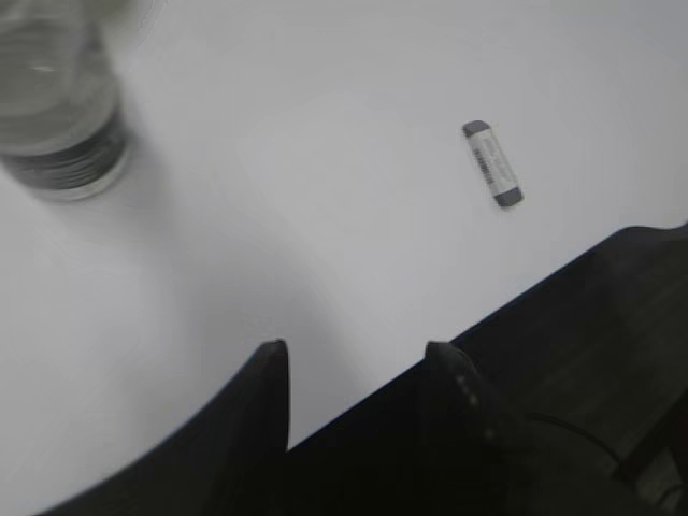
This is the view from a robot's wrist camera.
<question>Right or left: which way to slide the gripper toward the bottle @ x=62, y=137?</question>
<answer>left</answer>
<question>After going 70 millimetres forward, am I still short of the bottle @ x=62, y=137? Write 1 for yes and 0 for no.</question>
<answer>1</answer>
